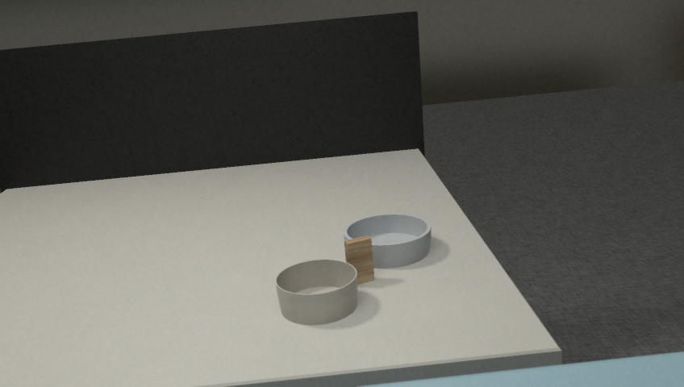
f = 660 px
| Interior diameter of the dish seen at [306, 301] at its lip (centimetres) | 8.0 |
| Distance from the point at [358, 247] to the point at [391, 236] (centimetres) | 12.9 |
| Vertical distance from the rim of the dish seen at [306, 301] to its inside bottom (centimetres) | 3.1 |
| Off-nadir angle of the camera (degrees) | 72 |
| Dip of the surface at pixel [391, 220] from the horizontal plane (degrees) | 88 |
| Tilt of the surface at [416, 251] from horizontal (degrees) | 84 |
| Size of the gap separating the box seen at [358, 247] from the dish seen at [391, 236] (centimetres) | 2.1 |
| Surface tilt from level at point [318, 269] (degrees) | 87 |
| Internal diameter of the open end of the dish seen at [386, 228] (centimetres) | 9.5 |
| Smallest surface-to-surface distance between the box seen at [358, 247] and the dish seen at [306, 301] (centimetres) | 1.0 |
